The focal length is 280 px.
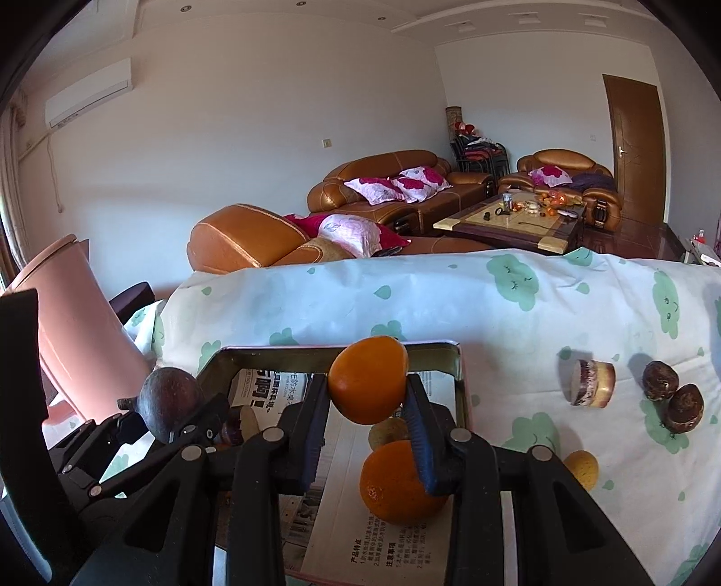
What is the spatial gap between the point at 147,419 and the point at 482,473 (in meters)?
0.168

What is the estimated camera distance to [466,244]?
136.0 centimetres

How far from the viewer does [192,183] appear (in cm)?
175.1

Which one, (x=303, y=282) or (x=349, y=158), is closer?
(x=303, y=282)

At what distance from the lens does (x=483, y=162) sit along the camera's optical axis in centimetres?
315.0

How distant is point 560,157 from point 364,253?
3.331m

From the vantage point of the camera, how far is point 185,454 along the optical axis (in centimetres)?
6.4

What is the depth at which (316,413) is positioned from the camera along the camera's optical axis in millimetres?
96

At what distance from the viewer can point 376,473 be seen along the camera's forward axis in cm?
11.9

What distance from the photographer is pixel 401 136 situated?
3.008 meters

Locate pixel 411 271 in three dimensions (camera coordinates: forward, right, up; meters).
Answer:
(0.229, 0.040, 0.033)

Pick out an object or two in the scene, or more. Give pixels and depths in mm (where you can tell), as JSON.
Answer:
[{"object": "small brownish fruit", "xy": [388, 433], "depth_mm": 151}, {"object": "small jar", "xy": [590, 383], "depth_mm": 133}, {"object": "small yellow fruit", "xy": [581, 469]}, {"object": "tin", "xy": [433, 350], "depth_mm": 185}]

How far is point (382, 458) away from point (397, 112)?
3.800 metres

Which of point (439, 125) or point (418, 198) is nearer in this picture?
point (418, 198)

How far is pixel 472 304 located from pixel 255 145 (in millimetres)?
2524

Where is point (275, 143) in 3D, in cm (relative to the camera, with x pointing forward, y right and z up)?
(210.2, -80.6, 152.8)

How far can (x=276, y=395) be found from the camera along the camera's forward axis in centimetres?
21.9
